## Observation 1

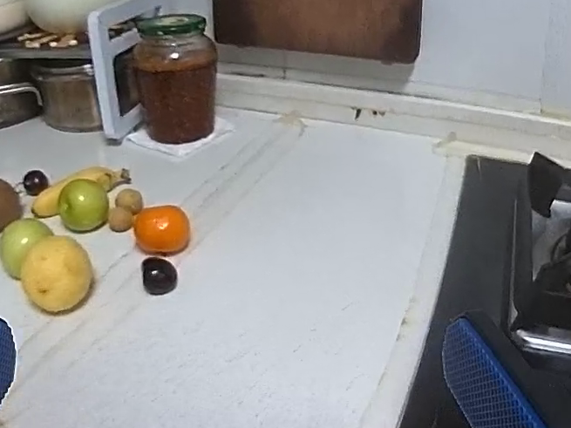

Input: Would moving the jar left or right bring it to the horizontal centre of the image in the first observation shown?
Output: Right
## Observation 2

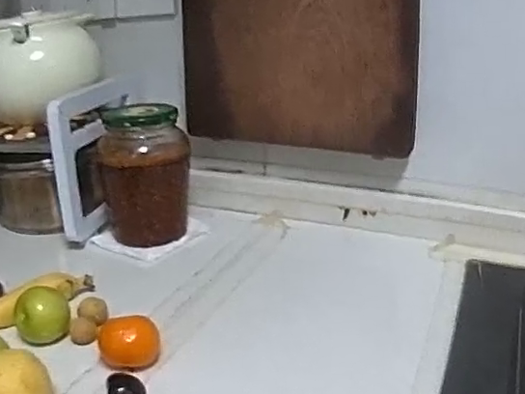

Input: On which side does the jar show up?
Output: Left
